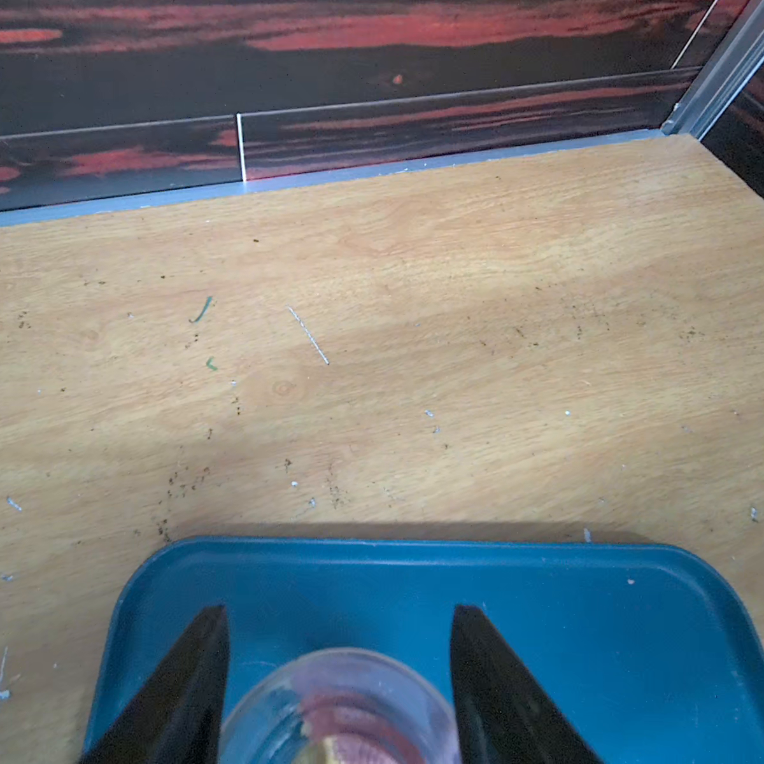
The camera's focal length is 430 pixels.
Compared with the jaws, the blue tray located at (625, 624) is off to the right.
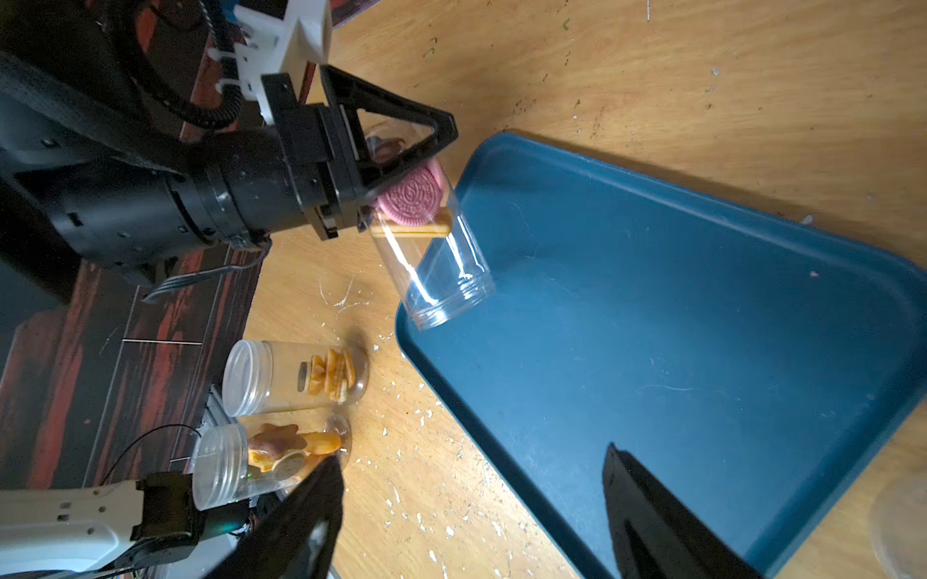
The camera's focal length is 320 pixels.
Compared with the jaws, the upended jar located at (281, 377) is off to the left.
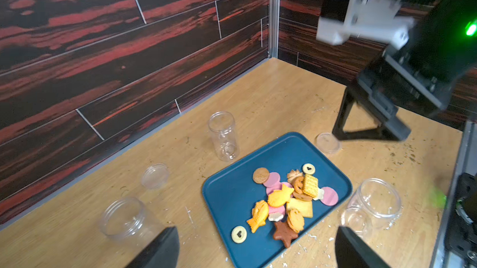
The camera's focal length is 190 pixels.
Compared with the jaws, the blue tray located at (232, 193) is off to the left.
